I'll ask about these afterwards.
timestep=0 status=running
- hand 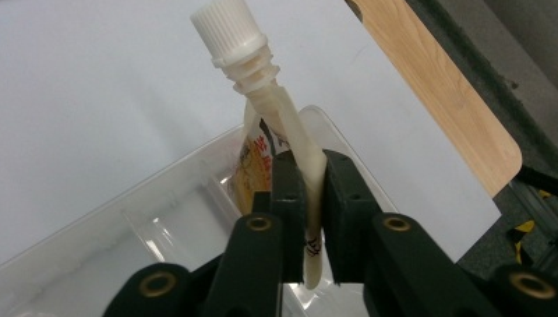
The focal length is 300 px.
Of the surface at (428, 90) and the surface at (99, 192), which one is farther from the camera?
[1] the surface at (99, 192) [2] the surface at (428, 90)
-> 2
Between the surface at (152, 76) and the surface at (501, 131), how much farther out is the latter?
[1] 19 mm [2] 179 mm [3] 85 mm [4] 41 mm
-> 3
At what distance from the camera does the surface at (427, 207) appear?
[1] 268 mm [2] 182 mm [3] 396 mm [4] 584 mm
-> 1
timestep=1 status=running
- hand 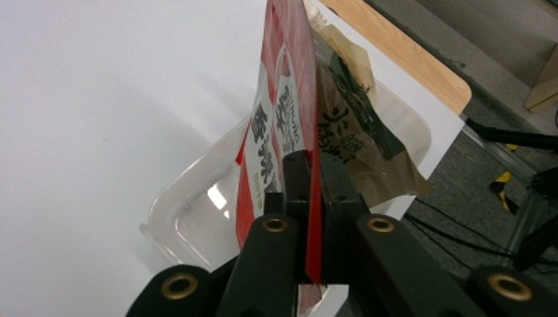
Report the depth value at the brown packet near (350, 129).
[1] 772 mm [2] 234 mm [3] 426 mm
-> 2
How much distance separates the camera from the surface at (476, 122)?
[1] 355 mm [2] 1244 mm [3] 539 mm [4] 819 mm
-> 2
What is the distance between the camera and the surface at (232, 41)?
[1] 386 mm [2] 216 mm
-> 1
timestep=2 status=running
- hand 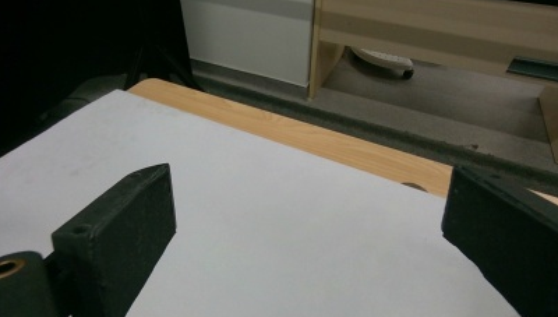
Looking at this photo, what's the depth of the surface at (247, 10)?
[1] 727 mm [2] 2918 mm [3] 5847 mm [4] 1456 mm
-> 4
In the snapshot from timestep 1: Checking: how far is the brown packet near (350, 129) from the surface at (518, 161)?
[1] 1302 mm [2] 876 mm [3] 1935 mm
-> 1
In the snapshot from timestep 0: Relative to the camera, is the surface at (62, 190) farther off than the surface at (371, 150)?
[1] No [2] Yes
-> 1
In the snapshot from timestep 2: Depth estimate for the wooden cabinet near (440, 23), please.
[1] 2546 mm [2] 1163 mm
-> 2
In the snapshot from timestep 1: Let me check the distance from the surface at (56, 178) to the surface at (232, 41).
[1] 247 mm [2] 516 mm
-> 1
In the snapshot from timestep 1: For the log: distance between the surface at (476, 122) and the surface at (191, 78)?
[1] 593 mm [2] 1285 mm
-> 2
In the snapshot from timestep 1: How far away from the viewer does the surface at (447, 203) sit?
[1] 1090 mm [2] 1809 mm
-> 1
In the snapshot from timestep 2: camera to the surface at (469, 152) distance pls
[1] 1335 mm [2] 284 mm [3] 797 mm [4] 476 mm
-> 1
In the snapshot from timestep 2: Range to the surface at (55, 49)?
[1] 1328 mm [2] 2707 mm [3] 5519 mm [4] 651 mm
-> 1
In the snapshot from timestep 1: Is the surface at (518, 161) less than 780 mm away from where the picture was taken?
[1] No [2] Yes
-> 1
